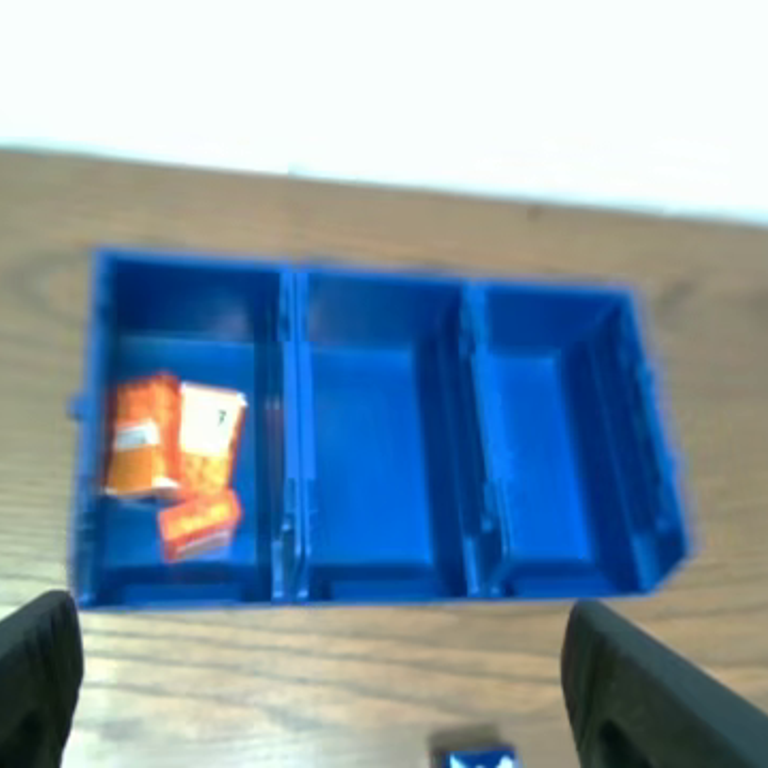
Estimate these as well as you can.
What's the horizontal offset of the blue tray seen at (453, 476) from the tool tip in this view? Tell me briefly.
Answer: 6.4 cm right, roughly.
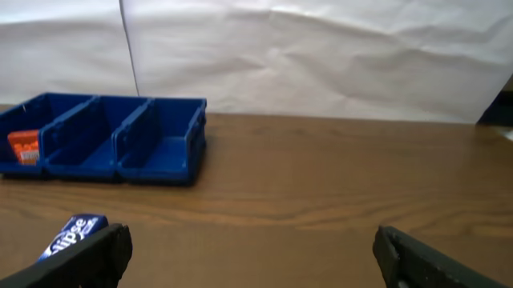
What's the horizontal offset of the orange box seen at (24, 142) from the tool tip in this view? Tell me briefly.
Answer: 33.4 cm left, roughly.
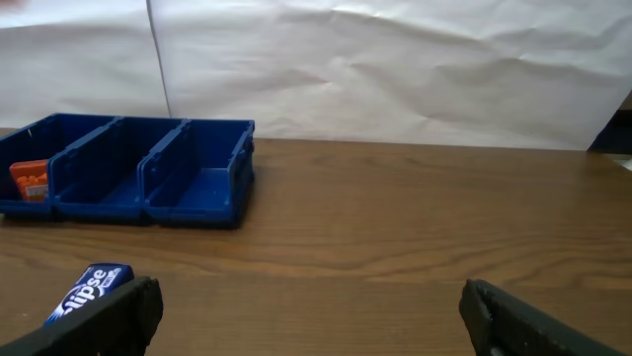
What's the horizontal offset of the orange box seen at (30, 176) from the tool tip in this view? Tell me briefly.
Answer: 33.5 cm left, roughly.
